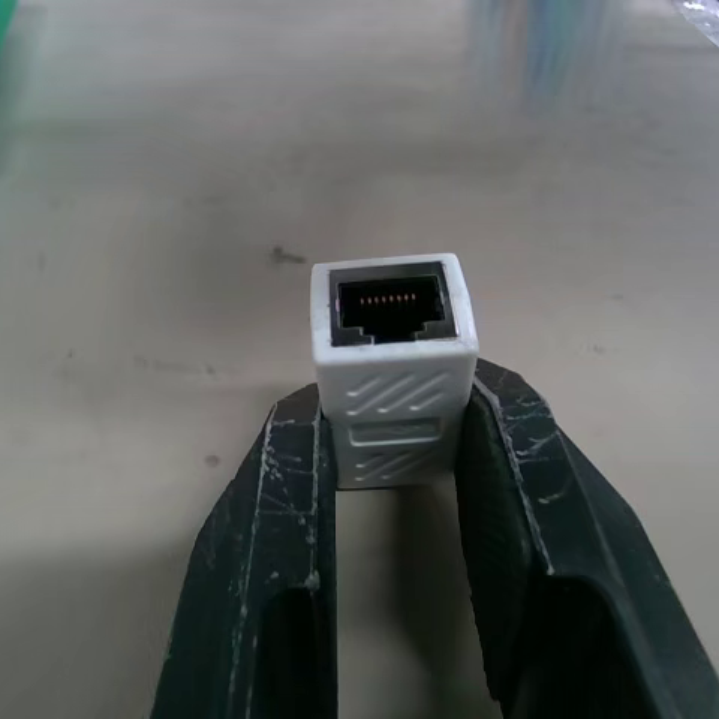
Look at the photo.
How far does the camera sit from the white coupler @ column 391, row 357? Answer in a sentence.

The depth of the white coupler @ column 391, row 357 is 73 millimetres.

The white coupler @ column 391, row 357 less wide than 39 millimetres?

yep

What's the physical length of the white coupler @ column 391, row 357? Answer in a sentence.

The overall length of the white coupler @ column 391, row 357 works out to 33 millimetres.

